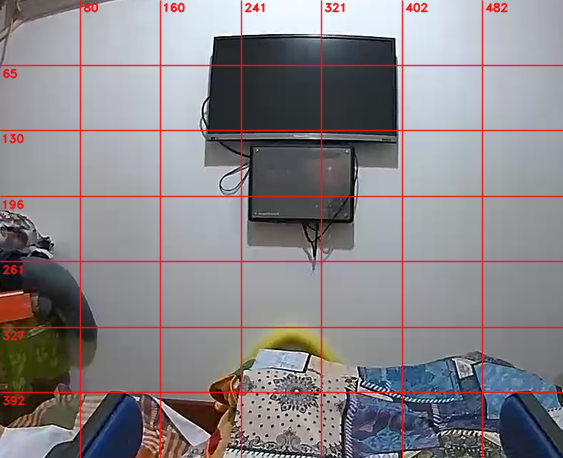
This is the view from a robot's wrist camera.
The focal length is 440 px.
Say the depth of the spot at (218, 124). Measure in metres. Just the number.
1.67
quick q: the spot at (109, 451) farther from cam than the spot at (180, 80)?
no
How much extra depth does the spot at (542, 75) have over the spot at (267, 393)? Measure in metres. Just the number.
0.79
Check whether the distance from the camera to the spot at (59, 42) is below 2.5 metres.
yes
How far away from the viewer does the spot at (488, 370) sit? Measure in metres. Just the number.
0.97
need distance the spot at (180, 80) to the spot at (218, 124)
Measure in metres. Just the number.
0.30
